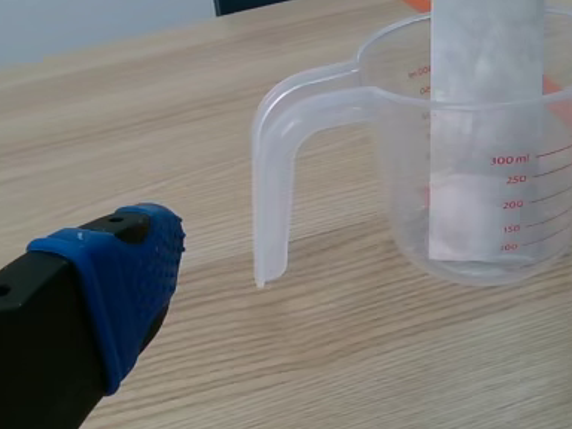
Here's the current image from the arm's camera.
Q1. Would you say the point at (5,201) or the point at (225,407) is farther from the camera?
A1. the point at (5,201)

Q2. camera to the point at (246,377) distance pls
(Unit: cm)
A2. 21.3 centimetres

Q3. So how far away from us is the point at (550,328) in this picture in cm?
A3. 20.4 centimetres

